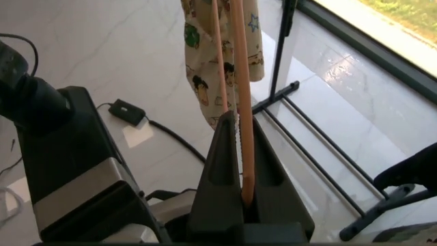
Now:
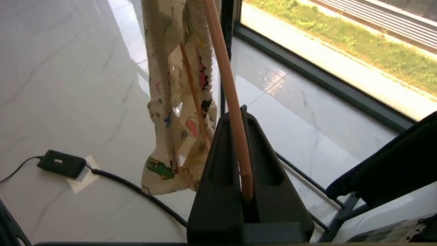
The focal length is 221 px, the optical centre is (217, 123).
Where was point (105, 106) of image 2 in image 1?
[166, 67]
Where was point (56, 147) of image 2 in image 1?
[123, 97]
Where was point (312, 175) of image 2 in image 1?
[357, 161]
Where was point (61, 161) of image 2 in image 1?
[126, 110]
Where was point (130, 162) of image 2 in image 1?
[181, 119]
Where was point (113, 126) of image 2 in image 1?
[170, 86]
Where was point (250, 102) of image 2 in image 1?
[304, 79]
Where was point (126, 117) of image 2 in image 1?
[183, 80]
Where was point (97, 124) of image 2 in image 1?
[158, 82]
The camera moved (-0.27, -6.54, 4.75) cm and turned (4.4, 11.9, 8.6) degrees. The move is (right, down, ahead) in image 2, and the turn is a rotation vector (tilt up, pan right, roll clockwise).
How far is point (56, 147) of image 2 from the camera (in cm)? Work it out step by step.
Match in image 1: (123, 97)
Lens distortion: small
With the camera's turn undone = (123, 97) rotated by (-4.4, -11.9, -8.6) degrees = (61, 132)
Shift in y = 132 - 147 = -15 px
Pixels from centre = 132 - 123 = 9 px
Depth = (focal length * move down - pixels from centre * move ahead) / shift = (221 * (-6.54) - 9 * 4.75) / (-15) = (-1445.34 - 42.75) / (-15) = -1488.09 / (-15) = 99.2 cm
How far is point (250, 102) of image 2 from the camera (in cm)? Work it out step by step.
Match in image 1: (304, 79)
Lens distortion: small
With the camera's turn undone = (304, 79) rotated by (-4.4, -11.9, -8.6) degrees = (248, 90)
Shift in y = 90 - 102 = -12 px
Pixels from centre = 90 - 123 = -33 px
Depth = (focal length * move down - pixels from centre * move ahead) / shift = (221 * (-6.54) - (-33) * 4.75) / (-12) = (-1445.34 - (-156.75)) / (-12) = -1288.59 / (-12) = 107.4 cm
